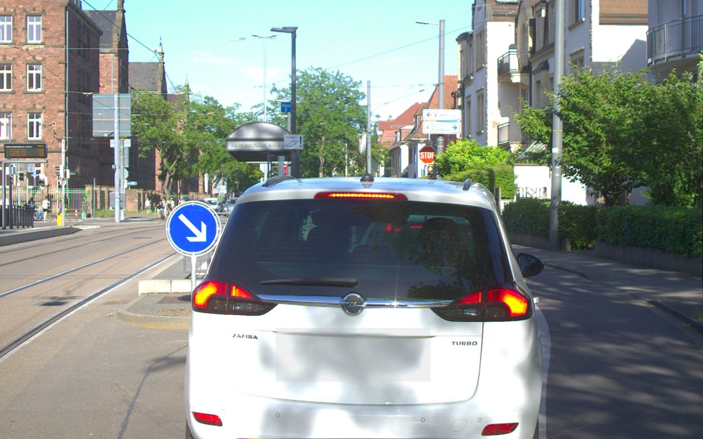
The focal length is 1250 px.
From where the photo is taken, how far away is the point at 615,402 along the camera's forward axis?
32.4 feet

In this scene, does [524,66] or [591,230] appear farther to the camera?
[524,66]

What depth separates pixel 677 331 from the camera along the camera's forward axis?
49.7 feet

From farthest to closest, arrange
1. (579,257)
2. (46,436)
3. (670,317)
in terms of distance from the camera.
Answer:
(579,257), (670,317), (46,436)

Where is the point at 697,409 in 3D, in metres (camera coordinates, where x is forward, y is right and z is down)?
(9.61, 2.67, 1.48)

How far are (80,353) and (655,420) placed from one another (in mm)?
5745

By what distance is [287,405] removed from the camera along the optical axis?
19.2 feet

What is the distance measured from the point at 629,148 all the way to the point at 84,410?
23484mm

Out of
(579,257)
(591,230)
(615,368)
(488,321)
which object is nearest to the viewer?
(488,321)

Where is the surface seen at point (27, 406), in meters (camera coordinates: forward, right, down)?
(9.19, -2.36, 1.39)

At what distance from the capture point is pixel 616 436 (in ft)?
27.3

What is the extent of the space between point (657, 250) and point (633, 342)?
13.6 metres

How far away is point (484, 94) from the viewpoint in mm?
71639

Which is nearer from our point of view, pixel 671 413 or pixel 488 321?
pixel 488 321

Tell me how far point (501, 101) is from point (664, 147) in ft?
125

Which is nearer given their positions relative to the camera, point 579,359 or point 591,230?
point 579,359

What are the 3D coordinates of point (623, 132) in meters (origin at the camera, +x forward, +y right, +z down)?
(30.33, 6.63, -1.99)

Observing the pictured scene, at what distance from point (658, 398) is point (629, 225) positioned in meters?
19.1

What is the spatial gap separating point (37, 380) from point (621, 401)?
4.79 meters

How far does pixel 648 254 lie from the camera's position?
27653mm

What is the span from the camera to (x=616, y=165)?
112 ft

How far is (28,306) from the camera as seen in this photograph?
17482 mm

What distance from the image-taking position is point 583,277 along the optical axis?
25081mm
